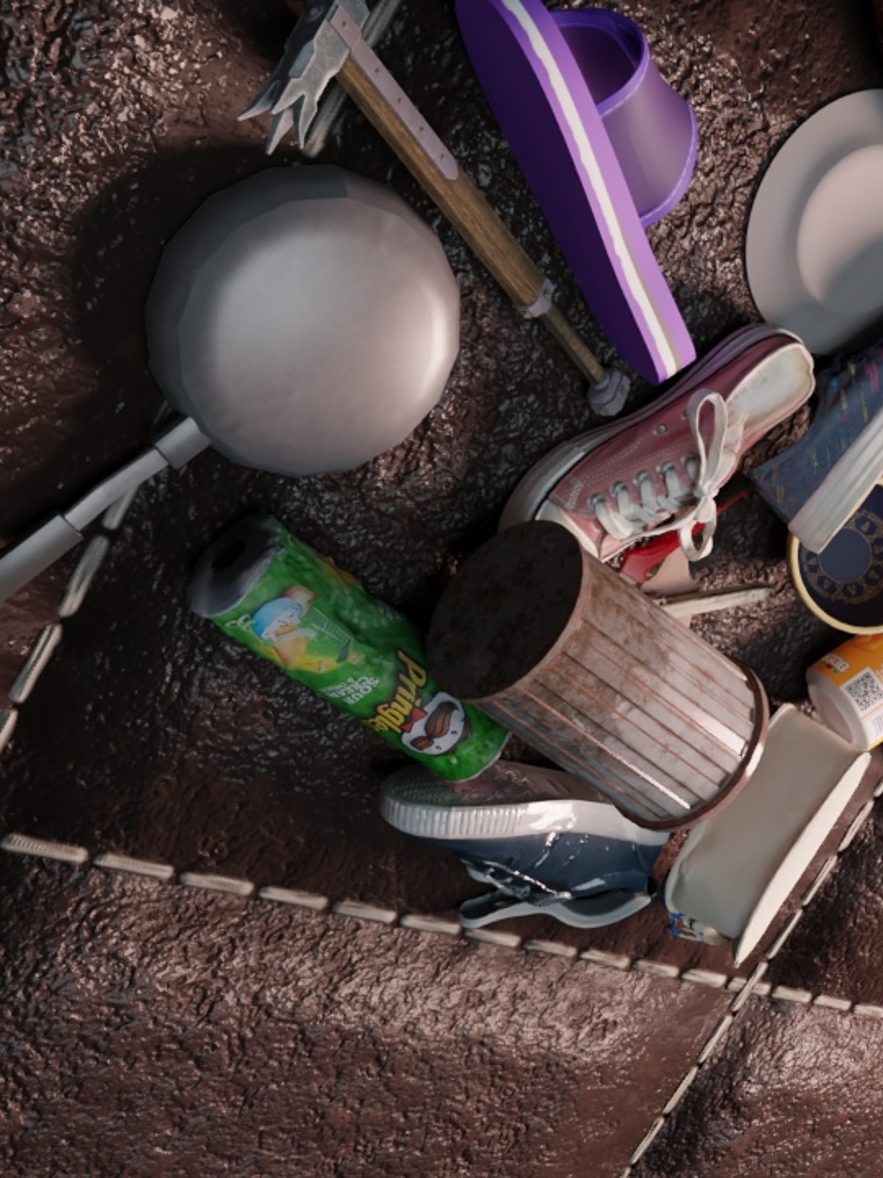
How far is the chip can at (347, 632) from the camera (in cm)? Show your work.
Edge pixels: (206, 546), (503, 745)
True span across the line of sight ≈ 21.9 cm
Apparent span = √((503 − 206)² + (745 − 546)²) = 358 px
Focal length ≈ 1500 px
Depth = focal length × true span / apparent span = 1500 × 21.9 / 358 = 91.8 cm
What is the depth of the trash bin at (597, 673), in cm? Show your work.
Edge pixels: (454, 574), (746, 777)
True span across the line of sight ≈ 22.6 cm
Apparent span = √((746 − 454)² + (777 − 574)²) = 356 px
Depth = focal length × true span / apparent span = 1500 × 22.6 / 356 = 95.2 cm
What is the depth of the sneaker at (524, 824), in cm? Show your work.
Edge pixels: (398, 770), (648, 895)
True span across the line of sight ≈ 19.4 cm
Apparent span = √((648 − 398)² + (895 − 770)²) = 280 px
Depth = focal length × true span / apparent span = 1500 × 19.4 / 280 = 103.9 cm
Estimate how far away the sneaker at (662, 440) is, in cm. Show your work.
Edge pixels: (500, 530), (797, 338)
True span across the line of sight ≈ 22.7 cm
Apparent span = √((797 − 500)² + (530 − 338)²) = 354 px
Depth = focal length × true span / apparent span = 1500 × 22.7 / 354 = 96.2 cm
